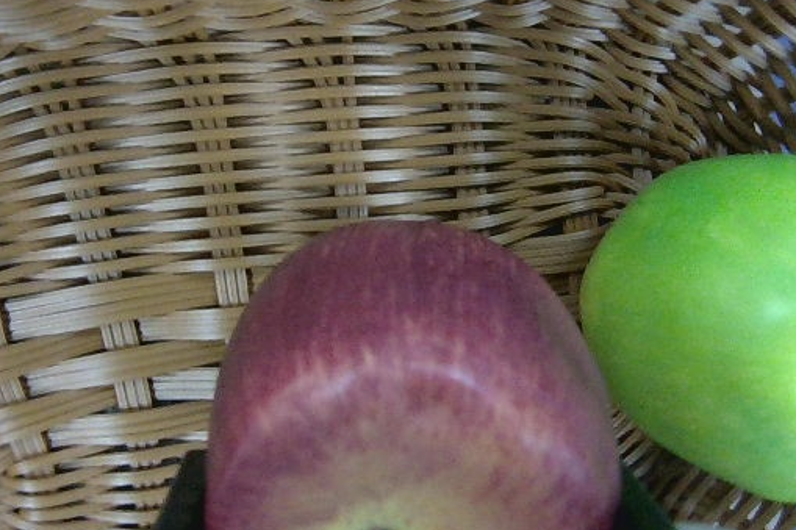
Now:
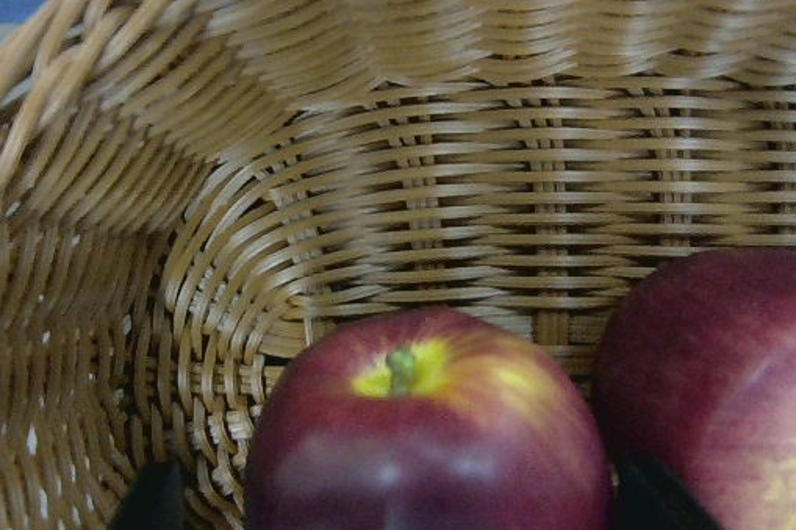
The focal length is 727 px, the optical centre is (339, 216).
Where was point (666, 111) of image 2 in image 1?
[328, 60]
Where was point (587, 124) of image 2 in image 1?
[248, 78]
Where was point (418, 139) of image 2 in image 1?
[65, 105]
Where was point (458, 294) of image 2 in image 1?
[129, 264]
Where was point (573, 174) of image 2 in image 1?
[236, 130]
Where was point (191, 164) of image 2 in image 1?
out of view
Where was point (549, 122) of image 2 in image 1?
[206, 79]
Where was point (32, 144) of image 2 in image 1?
out of view
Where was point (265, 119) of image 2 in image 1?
out of view
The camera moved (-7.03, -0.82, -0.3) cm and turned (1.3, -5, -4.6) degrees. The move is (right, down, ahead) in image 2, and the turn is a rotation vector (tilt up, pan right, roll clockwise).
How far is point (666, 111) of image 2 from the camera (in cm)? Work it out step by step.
Same point in image 1: (328, 60)
Lens distortion: small
Corrected for the turn = (328, 60) rotated by (-1.3, 5, 4.6) degrees = (403, 79)
Shift in x = 403 - 666 = -263 px
Pixels from centre = 403 - 339 = 64 px
Depth = (focal length * move right - pixels from centre * move ahead) / shift = (727 * (-7.03) - 64 * (-0.3)) / (-263) = (-5110.81 - (-19.2)) / (-263) = -5091.61 / (-263) = 19.4 cm
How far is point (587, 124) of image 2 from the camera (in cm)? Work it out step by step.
Same point in image 1: (248, 78)
Lens distortion: small
Corrected for the turn = (248, 78) rotated by (-1.3, 5, 4.6) degrees = (323, 92)
Shift in x = 323 - 587 = -264 px
Pixels from centre = 323 - 339 = -16 px
Depth = (focal length * move right - pixels from centre * move ahead) / shift = (727 * (-7.03) - (-16) * (-0.3)) / (-264) = (-5110.81 - 4.8) / (-264) = -5115.61 / (-264) = 19.4 cm
